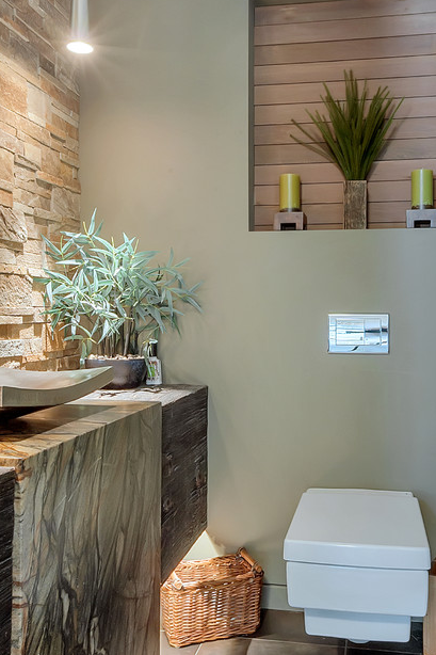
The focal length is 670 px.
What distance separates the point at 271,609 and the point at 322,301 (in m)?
1.09

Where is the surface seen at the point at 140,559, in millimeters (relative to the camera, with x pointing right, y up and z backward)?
(-182, -547, -1589)

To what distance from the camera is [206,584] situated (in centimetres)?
211

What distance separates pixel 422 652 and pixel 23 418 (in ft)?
4.77

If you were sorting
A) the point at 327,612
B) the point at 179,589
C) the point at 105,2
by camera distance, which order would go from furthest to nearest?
the point at 105,2 → the point at 179,589 → the point at 327,612

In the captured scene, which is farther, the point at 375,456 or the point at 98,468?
the point at 375,456

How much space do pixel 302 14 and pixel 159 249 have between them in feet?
3.46

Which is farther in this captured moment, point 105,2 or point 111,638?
point 105,2

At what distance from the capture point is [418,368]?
87.4 inches

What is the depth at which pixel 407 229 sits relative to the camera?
7.29ft

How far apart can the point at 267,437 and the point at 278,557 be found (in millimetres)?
421

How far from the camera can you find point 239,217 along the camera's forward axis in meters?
2.36

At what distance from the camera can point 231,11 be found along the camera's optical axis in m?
2.38

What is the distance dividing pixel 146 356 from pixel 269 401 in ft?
1.50

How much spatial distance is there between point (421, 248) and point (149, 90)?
3.72 feet

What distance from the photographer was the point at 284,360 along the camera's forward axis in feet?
7.62

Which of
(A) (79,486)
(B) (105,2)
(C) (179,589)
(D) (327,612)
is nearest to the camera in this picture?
(A) (79,486)

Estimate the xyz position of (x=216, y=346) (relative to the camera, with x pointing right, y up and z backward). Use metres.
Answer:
(0.00, -0.07, -2.38)

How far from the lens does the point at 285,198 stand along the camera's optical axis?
95.3 inches

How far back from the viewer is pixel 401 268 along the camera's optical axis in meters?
2.23

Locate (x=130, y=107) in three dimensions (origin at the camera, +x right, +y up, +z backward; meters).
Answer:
(-0.32, 0.81, -2.47)

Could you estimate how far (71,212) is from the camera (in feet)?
8.08

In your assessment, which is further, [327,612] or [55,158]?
[55,158]
